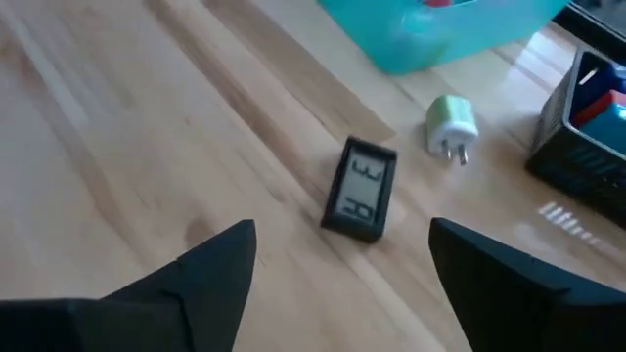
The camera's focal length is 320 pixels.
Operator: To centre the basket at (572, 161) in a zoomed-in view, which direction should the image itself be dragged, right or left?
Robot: Left
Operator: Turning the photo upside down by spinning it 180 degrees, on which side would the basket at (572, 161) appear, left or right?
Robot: Left
